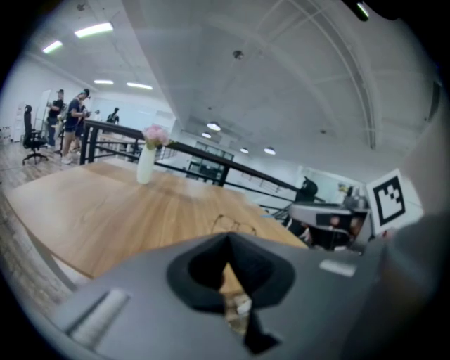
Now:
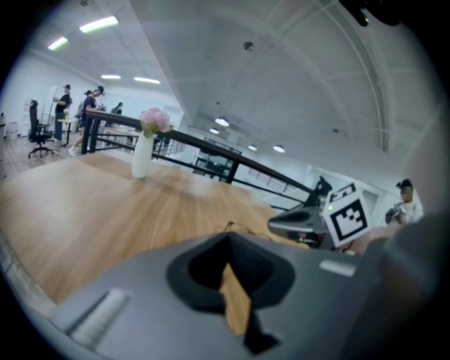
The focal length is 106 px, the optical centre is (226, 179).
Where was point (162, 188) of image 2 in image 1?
[164, 192]
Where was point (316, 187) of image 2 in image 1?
[302, 186]
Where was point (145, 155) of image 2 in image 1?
[149, 164]
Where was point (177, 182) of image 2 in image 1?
[175, 186]
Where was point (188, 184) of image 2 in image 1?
[185, 188]
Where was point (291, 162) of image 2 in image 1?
[282, 163]
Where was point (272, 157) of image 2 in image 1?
[263, 159]
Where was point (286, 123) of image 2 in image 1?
[276, 126]
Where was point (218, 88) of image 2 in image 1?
[209, 94]
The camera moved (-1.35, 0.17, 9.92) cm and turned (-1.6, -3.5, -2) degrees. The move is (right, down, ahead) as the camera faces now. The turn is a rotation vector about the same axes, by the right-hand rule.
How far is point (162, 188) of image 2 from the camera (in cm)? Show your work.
Match in image 1: (164, 192)
Lens distortion: too large to triangulate
Estimated depth ≈ 39.0 cm
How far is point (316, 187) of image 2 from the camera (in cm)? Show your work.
Match in image 1: (302, 186)
Lens distortion: too large to triangulate
Estimated depth ≈ 87.7 cm
